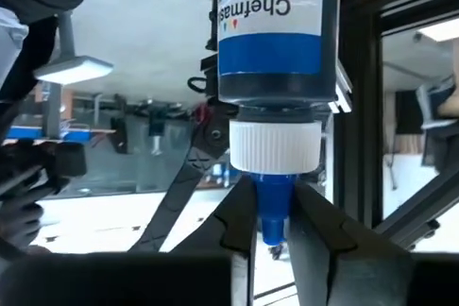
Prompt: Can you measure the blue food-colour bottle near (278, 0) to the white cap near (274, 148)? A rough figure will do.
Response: 4 centimeters

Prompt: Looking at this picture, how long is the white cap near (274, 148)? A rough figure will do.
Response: 3 centimeters

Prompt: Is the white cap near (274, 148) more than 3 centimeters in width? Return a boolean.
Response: False

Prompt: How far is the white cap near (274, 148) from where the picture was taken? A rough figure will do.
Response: 9 centimeters

